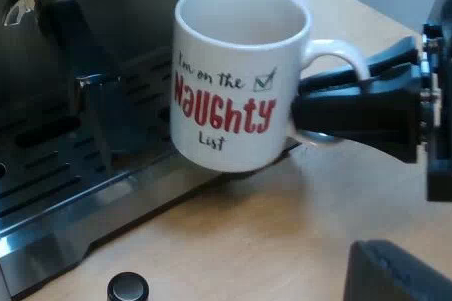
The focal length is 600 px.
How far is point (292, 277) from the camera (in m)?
0.45
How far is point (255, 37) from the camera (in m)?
0.40
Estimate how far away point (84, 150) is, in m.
0.45
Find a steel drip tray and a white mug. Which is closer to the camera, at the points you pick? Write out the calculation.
Steel drip tray: pixel (23, 162), depth ≈ 43.8 cm
White mug: pixel (243, 47), depth ≈ 32.5 cm
Comparison: 32.5 < 43.8
Closer to the camera: white mug
